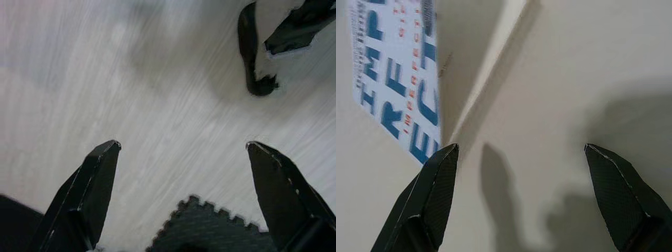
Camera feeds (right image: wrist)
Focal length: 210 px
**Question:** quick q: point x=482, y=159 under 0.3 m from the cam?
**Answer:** Yes.

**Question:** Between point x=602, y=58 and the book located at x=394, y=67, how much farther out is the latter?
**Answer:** 0.071 m.

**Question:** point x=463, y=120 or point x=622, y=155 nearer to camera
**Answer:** Point x=622, y=155.

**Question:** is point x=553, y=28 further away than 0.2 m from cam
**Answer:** No.

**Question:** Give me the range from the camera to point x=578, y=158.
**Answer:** 0.110 m.

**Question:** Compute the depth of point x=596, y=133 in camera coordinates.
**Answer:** 0.106 m.

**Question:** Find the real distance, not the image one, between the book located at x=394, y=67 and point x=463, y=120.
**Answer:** 0.077 m.

